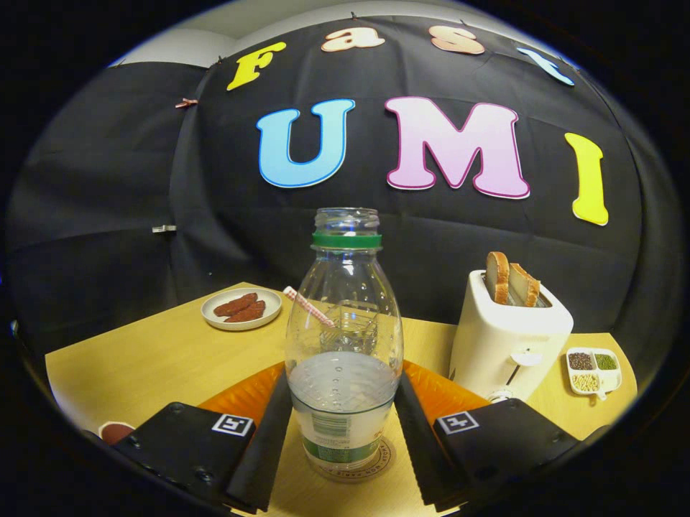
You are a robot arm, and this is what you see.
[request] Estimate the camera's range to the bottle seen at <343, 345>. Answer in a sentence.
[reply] The distance between the lens and the bottle seen at <343, 345> is 9.4 centimeters.
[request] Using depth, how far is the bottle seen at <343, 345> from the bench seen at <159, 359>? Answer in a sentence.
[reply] Between the bottle seen at <343, 345> and the bench seen at <159, 359>, the distance is 42.8 centimeters.
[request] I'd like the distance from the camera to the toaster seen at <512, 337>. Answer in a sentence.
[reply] The image puts the toaster seen at <512, 337> at a depth of 16.4 centimeters.
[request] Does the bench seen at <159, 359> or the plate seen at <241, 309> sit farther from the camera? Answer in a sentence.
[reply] Measured from the camera, the farther of the bench seen at <159, 359> and the plate seen at <241, 309> is the plate.
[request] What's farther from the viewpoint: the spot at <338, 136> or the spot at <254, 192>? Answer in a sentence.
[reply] Of the spot at <338, 136> and the spot at <254, 192>, the one sitting further away is the spot at <254, 192>.
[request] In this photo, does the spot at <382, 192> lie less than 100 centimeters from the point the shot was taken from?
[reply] yes
